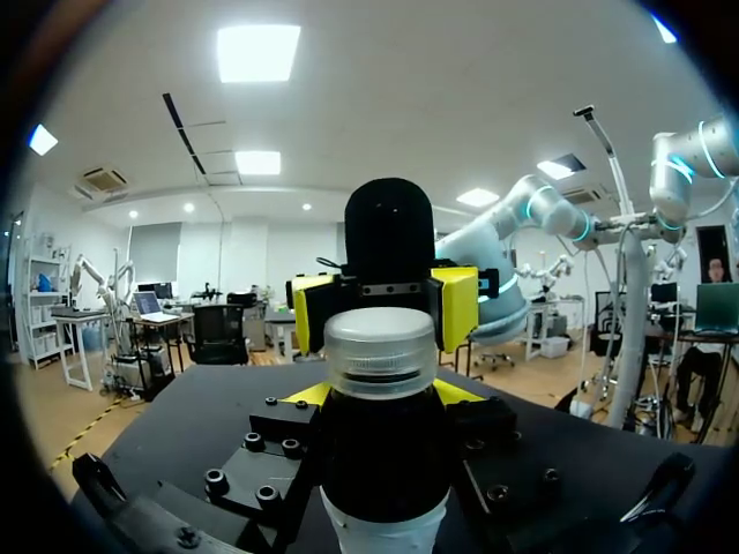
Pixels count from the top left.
Prompt: What's the spatial distance between pixel <540, 451> and pixel <484, 113> in metres?
Response: 2.03 meters

Prompt: In this image, which is closer: pixel <484, 113> or the cap at <381, 351>?
Response: the cap at <381, 351>

Prompt: depth from camera for pixel <485, 178>
Report lengths in metres.
Response: 2.44 meters

Prompt: which of pixel <529, 241> and pixel <295, 196> does the camera see from farther away
Response: pixel <529, 241>

